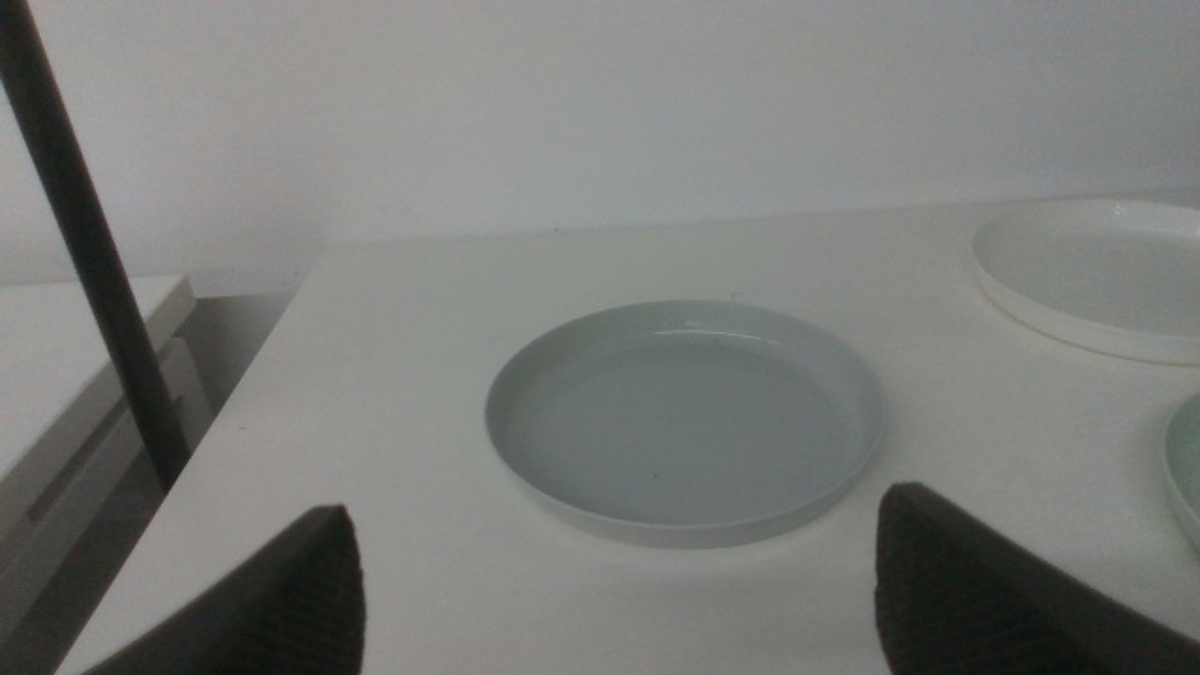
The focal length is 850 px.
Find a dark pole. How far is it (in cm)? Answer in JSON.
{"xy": [87, 244], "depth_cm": 39.7}
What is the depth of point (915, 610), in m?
0.107
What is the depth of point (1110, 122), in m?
0.581
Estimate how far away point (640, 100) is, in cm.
57.6
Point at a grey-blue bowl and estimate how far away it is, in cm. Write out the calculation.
Location: (685, 417)
Endpoints: (486, 423), (884, 423)
Size in the image = 884 − 486 = 398 px
True size ≈ 18.0 cm
Depth = focal length × true size / size in the image = 850 × 18.0 / 398 = 38.4 cm
